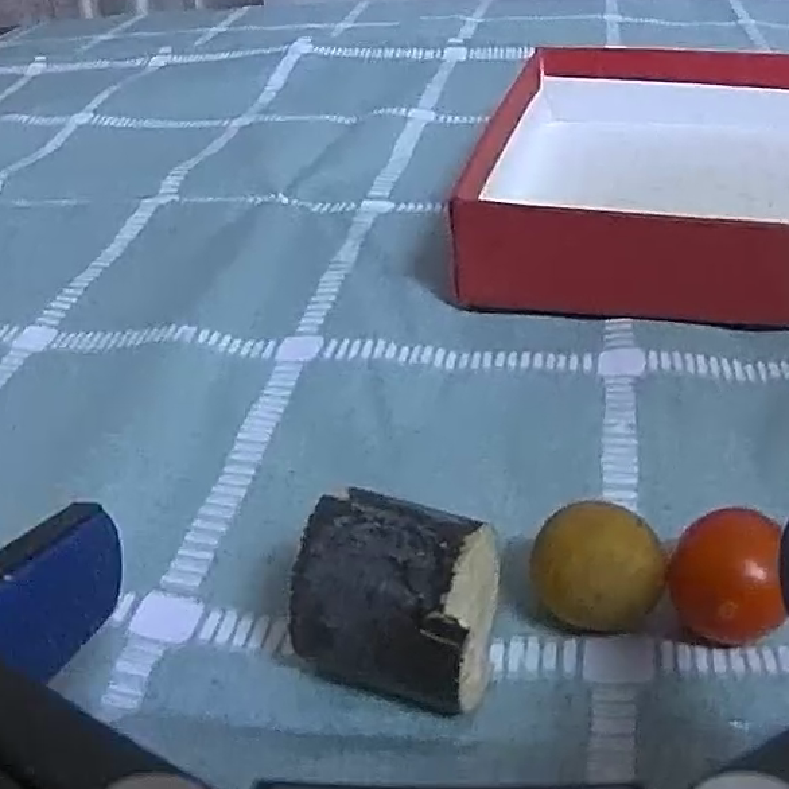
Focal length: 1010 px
[request] If a visual-servo error is the small red tomato at x=722, y=574's pixel position minus the yellow-brown round fruit at x=595, y=556's, does the x part of that error point right or left?
[reply] right
[request] If the yellow-brown round fruit at x=595, y=556 tows the small red tomato at x=722, y=574 behind it, which way is the pair heading in the image, left or right?
[reply] left
